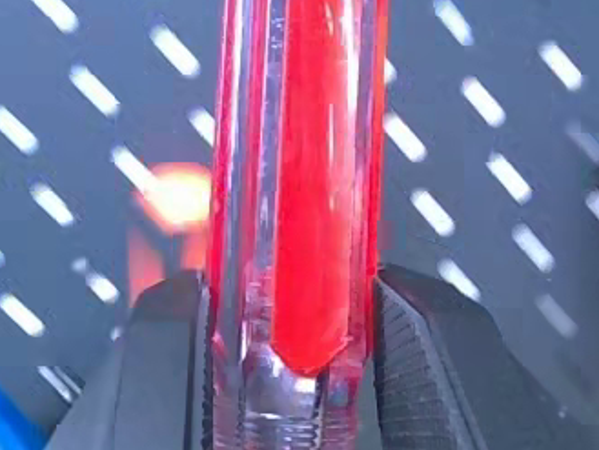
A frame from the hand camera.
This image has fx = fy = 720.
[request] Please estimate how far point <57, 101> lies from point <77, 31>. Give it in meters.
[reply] Close to 0.017 m.
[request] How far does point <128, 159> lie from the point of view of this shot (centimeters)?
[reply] That's 17.6 cm.
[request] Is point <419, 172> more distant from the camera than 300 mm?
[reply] no
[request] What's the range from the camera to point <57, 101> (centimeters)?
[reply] About 17.1 cm.
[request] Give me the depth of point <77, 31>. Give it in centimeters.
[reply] Its depth is about 16.8 cm.
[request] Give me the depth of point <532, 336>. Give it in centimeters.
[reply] Point <532, 336> sits about 19.8 cm away.
